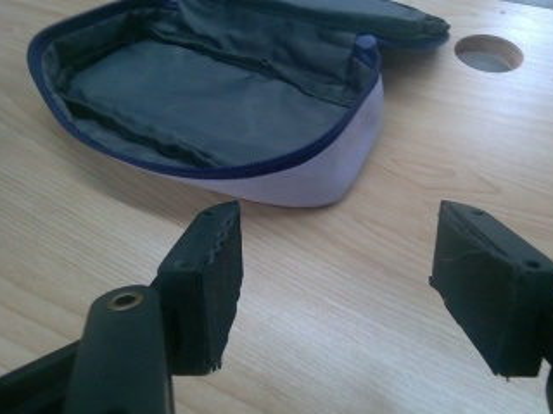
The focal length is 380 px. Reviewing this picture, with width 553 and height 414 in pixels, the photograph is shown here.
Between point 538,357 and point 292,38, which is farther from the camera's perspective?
point 292,38

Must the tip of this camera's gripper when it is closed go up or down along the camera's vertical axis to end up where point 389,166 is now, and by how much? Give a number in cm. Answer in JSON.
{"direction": "up", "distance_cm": 3.0}

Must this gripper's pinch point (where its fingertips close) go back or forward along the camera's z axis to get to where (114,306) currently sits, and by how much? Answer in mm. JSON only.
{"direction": "back", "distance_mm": 43}

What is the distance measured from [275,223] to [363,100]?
0.079 m

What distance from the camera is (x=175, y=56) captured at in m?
0.286

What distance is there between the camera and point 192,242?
82 mm

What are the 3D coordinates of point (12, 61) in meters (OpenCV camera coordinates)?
(-0.209, -0.117, 0.315)

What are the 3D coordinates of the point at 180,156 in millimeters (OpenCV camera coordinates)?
(-55, -30, 223)

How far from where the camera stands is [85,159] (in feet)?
0.797

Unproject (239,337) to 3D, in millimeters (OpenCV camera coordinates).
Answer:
(-16, 58, 169)

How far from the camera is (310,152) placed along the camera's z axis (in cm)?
17.2

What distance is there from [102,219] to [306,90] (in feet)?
0.489

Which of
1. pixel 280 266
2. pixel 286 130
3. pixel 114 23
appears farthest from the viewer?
pixel 114 23

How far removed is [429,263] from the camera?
0.179 meters

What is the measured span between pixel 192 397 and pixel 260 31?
0.780ft

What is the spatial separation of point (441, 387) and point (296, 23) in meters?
0.235

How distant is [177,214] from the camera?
0.694ft

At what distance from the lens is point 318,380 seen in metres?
0.155

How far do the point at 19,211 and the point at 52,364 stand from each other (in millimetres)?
195

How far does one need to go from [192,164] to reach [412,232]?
127 mm

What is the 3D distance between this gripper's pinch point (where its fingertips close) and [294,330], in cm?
7.6

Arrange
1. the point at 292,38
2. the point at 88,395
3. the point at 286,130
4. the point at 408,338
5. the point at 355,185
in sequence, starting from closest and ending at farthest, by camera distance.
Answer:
the point at 88,395, the point at 408,338, the point at 355,185, the point at 286,130, the point at 292,38

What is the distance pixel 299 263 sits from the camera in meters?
0.187

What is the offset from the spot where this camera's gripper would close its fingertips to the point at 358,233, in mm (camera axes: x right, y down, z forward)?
(25, 8, 82)

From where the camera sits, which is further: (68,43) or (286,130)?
(68,43)

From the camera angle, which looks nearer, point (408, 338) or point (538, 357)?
point (538, 357)

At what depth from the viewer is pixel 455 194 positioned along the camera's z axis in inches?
7.93
